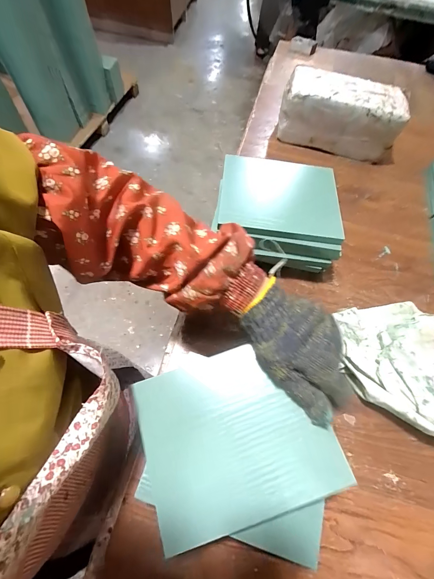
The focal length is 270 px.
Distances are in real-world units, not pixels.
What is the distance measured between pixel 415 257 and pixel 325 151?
0.272m

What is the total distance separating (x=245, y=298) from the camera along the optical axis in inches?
9.85

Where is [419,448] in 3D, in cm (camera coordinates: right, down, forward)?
(24.8, 19.4, 32.9)

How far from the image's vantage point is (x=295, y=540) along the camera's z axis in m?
0.244

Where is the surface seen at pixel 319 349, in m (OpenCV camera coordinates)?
(0.089, 0.052, 0.234)

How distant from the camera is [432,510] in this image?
0.303 metres

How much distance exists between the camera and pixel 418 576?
0.276 m

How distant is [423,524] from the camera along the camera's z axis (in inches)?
11.66

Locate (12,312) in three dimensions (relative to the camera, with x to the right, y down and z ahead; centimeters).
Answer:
(-13.4, 1.5, 17.5)

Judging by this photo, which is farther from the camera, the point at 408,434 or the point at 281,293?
the point at 408,434

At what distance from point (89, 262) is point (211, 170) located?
151.8cm

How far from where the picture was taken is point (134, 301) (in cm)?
129.3

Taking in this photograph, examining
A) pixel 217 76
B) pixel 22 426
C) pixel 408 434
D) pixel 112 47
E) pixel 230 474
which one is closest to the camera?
pixel 22 426

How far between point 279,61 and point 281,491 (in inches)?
34.78

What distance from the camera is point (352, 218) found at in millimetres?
482

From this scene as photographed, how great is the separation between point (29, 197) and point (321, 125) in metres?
0.520

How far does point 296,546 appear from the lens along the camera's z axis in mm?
242

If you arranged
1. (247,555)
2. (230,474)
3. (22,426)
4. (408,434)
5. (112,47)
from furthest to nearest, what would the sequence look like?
1. (112,47)
2. (408,434)
3. (247,555)
4. (230,474)
5. (22,426)

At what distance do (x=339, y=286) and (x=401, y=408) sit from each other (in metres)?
0.183

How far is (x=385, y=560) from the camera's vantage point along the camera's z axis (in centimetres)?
28.0

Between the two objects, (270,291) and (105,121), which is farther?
(105,121)

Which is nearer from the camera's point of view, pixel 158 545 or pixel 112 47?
pixel 158 545

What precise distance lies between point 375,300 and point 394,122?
12.74 inches
